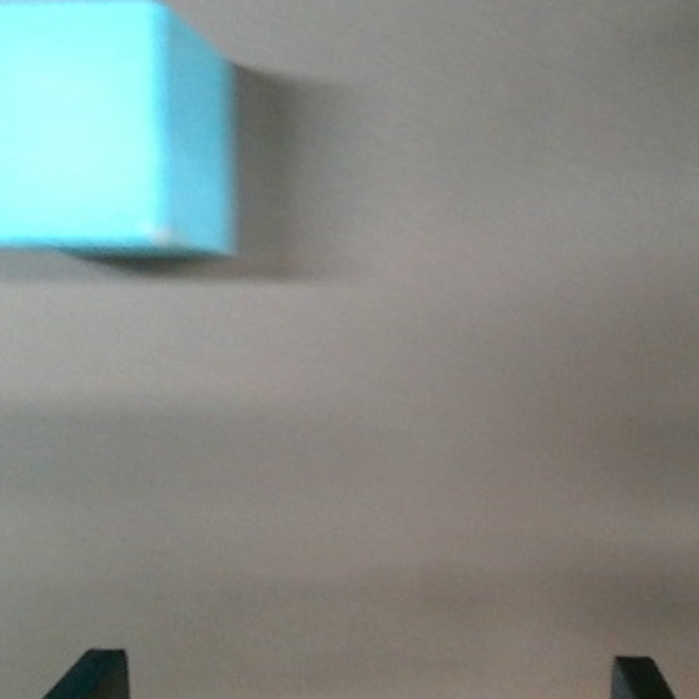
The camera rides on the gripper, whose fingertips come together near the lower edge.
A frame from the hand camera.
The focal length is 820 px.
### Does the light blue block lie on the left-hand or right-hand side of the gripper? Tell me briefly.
The light blue block? left.

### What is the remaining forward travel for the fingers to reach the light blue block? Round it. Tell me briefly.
Roughly 6 cm ahead of the tips.

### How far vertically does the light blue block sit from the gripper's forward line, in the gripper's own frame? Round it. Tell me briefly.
Looks like 13 cm up.

